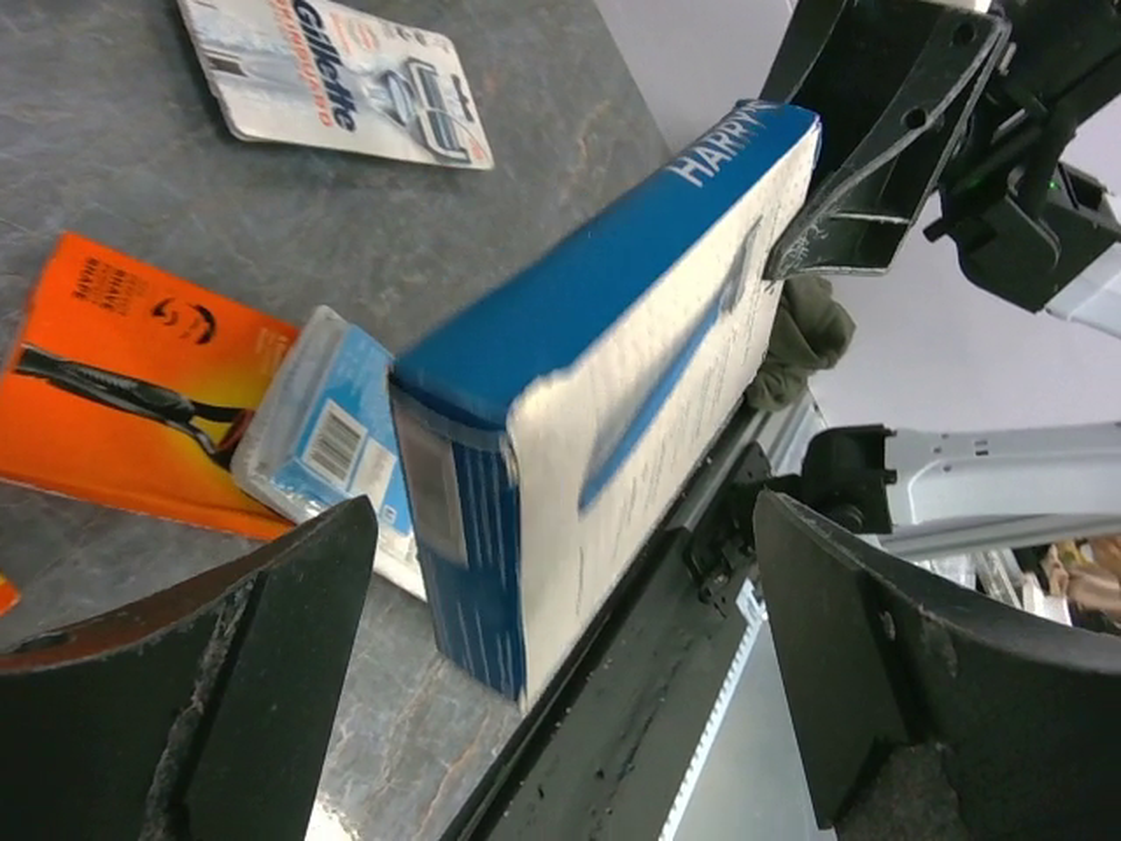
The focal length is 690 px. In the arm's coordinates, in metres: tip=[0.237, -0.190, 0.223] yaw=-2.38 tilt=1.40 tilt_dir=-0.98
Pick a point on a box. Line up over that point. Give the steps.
Box: at (563, 407)
Going straight down, the gripper lands at: (560, 509)
Offset right in the image ≈ -0.016 m
Offset up in the image ≈ 0.014 m
Image right, in the arm's axes = (cos(yaw), sin(yaw)) = (cos(-2.38), sin(-2.38)) = (-0.724, -0.690)
Image up, in the arm's axes = (-sin(yaw), cos(yaw)) = (0.690, -0.724)
Move = offset right × image right + offset up × image up = -0.016 × (-0.724, -0.690) + 0.014 × (0.690, -0.724) = (0.021, 0.001) m
Goal = tip + move = (0.237, -0.190) + (0.021, 0.001) = (0.258, -0.189) m
Distance to move = √(0.021² + 0.001²) = 0.021 m
Lined up already (within 0.02 m)? 0.021 ≥ 0.02, so no
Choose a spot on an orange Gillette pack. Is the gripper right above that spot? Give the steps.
Orange Gillette pack: at (137, 372)
Going straight down, the gripper lands at: (560, 509)
Offset right in the image ≈ -0.056 m
Offset up in the image ≈ 0.091 m
Image right, in the arm's axes = (cos(yaw), sin(yaw)) = (cos(-2.38), sin(-2.38)) = (-0.724, -0.690)
Image up, in the arm's axes = (-sin(yaw), cos(yaw)) = (0.690, -0.724)
Move = offset right × image right + offset up × image up = -0.056 × (-0.724, -0.690) + 0.091 × (0.690, -0.724) = (0.103, -0.027) m
Goal = tip + move = (0.237, -0.190) + (0.103, -0.027) = (0.340, -0.217) m
Distance to move = √(0.103² + (-0.027)²) = 0.106 m
Lined up (within 0.02 m)? 0.106 ≥ 0.02, so no
